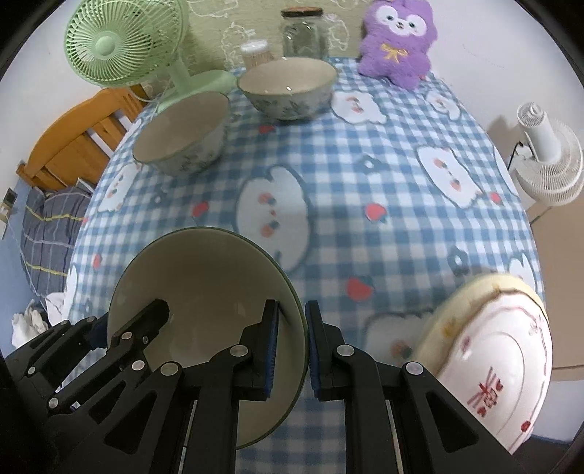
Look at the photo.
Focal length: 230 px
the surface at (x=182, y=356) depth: 0.135 meters
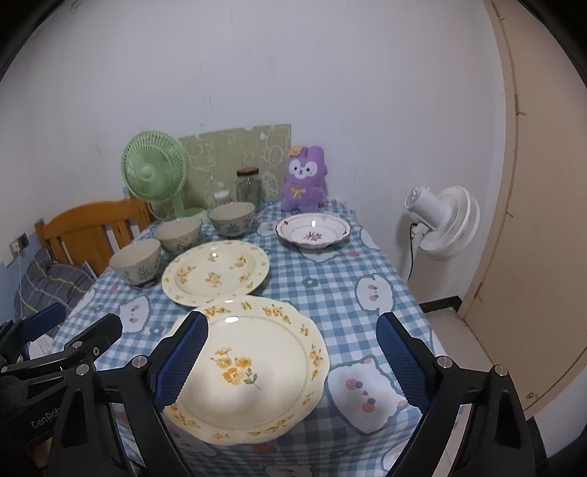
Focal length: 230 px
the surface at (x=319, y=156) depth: 0.659 meters
